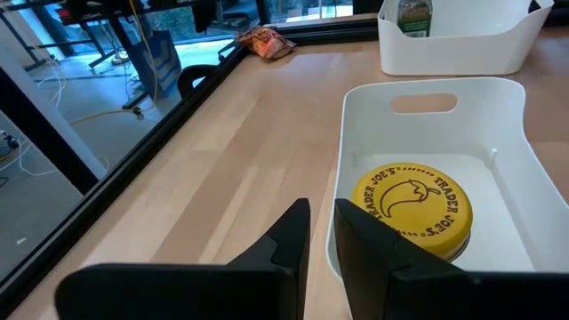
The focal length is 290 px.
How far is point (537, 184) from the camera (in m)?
0.190
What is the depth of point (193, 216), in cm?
29.4
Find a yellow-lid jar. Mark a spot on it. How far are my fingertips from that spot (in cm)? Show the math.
Where the fingertips would meet: pixel (313, 213), depth ≈ 11.0 cm
Yellow-lid jar: pixel (411, 206), depth ≈ 12.1 cm
Forward = object depth − fingertip depth = 12.1 − 11.0 = 1.1 cm
Right of the fingertips ≈ 4.2 cm
Down from the fingertips ≈ -0.1 cm
Distance = √(forward² + right² + down²) = √(1.1² + 4.2² + (-0.1)²) = 4.3 cm
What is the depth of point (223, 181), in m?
0.325
